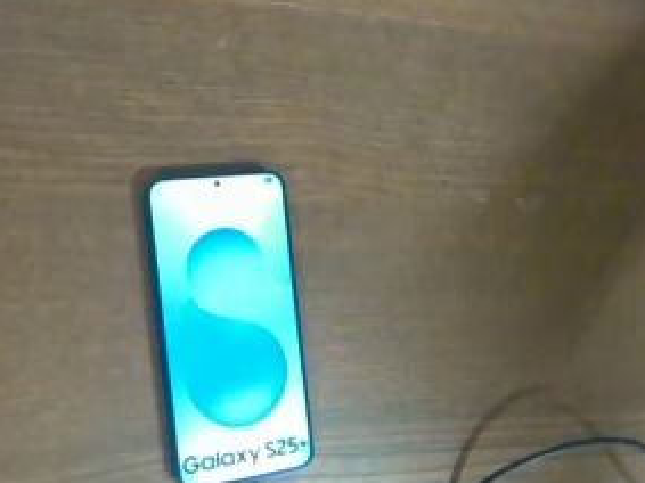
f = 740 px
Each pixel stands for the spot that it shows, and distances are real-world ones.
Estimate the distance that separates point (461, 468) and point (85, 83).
approximately 30.5 cm

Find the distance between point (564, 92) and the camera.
approximately 50.7 cm

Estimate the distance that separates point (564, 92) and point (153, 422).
approximately 33.7 cm

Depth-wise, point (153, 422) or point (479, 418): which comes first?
point (153, 422)

